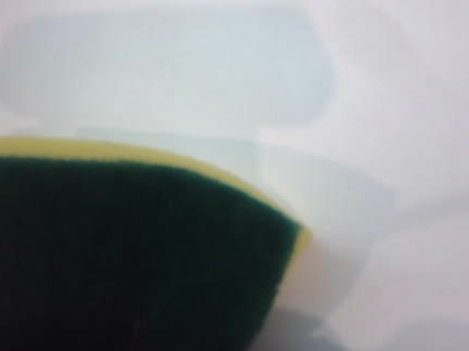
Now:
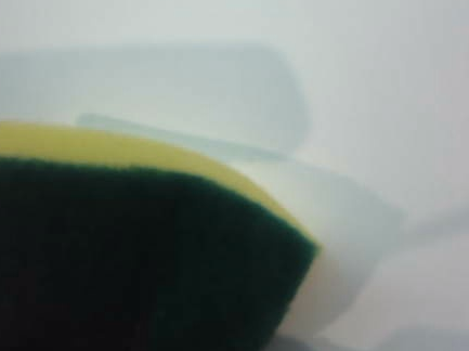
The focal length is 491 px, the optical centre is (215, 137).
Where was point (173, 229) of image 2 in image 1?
moved
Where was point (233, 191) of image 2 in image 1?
moved
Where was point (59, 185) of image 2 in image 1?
moved
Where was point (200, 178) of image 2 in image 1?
moved
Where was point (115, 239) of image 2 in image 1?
moved
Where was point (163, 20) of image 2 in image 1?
out of view
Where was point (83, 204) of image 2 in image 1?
moved
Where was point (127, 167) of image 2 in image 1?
moved
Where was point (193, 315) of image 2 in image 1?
moved
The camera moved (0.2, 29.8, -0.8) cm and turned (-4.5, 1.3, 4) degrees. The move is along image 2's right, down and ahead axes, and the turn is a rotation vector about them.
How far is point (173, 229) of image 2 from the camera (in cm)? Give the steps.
Same point in image 1: it moved, so can't triangulate
Estimated depth ≈ 8.0 cm
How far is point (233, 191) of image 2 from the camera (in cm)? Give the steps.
Same point in image 1: it moved, so can't triangulate
Estimated depth ≈ 8.1 cm
